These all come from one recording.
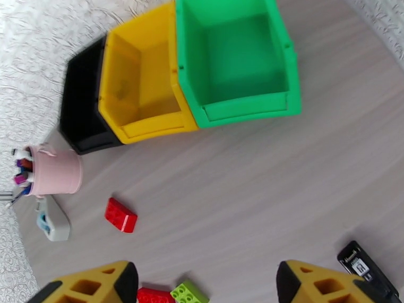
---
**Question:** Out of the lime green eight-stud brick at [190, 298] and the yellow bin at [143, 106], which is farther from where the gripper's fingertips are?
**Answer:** yellow bin

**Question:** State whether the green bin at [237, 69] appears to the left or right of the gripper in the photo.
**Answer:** right

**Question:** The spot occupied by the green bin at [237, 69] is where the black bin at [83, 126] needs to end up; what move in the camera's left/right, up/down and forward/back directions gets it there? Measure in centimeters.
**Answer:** right 25; up 6; back 5

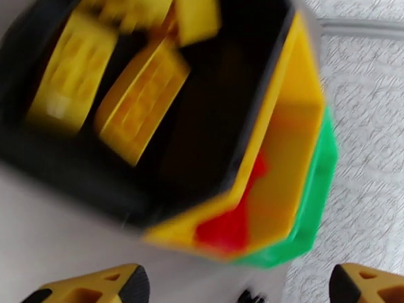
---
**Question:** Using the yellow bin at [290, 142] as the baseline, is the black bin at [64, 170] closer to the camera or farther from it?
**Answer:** closer

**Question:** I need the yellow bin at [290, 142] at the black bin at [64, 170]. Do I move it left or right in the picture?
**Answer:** left

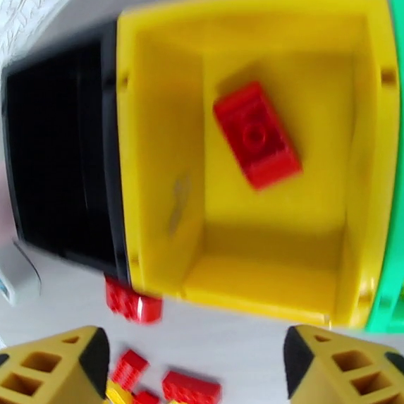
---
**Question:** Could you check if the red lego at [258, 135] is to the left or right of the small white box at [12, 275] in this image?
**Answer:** right

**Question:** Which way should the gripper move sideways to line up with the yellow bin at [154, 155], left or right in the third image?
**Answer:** left

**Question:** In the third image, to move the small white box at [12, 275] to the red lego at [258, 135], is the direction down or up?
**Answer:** up

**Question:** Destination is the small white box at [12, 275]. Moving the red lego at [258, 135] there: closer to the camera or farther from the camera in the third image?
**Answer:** farther

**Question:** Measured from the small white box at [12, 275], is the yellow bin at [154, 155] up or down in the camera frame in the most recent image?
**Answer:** up

